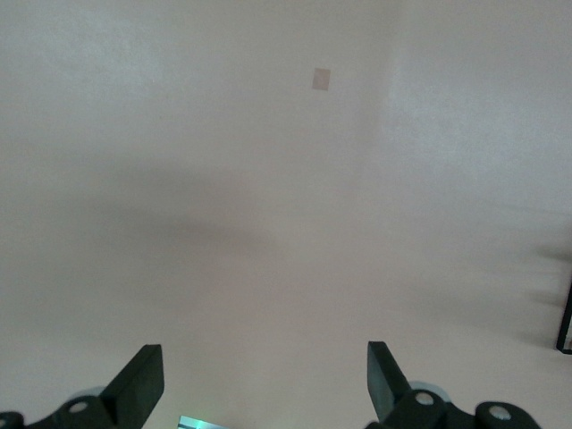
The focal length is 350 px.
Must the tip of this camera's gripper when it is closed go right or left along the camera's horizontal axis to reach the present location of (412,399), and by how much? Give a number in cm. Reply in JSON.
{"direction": "right", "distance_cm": 4.8}

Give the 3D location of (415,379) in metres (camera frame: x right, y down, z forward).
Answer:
(0.222, 0.282, 0.603)

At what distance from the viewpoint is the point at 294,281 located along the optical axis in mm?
578

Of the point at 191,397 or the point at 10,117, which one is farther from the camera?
the point at 191,397

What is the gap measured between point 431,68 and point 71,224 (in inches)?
24.42

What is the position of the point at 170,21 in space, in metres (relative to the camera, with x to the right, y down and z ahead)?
(-0.173, -0.289, 0.502)

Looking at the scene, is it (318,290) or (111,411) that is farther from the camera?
(318,290)

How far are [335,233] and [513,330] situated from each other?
13.41 inches

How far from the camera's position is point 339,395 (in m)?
0.620

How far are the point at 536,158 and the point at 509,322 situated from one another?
0.267 meters

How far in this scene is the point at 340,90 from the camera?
50.8cm

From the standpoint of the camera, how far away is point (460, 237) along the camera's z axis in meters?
0.544

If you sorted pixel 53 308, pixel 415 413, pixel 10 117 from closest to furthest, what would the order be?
pixel 415 413
pixel 10 117
pixel 53 308

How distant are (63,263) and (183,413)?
0.353 meters

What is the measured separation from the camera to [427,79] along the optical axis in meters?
0.497

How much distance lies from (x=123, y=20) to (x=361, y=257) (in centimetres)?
51.0

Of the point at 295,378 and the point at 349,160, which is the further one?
the point at 295,378

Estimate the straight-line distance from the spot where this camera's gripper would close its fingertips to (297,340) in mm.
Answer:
463

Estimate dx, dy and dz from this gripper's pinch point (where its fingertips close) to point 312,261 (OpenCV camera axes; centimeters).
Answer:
(4.9, 0.8, 40.4)

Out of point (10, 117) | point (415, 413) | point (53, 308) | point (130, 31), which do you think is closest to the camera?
point (415, 413)

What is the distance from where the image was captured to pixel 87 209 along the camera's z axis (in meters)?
0.573

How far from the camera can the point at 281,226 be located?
1.831 feet

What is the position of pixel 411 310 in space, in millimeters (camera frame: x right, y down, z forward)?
(205, 154, 576)

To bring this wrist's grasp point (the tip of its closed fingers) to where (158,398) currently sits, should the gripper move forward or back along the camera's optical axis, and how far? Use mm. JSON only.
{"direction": "back", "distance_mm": 22}

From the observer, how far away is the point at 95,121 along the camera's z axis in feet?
1.775

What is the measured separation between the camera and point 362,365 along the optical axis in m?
0.603
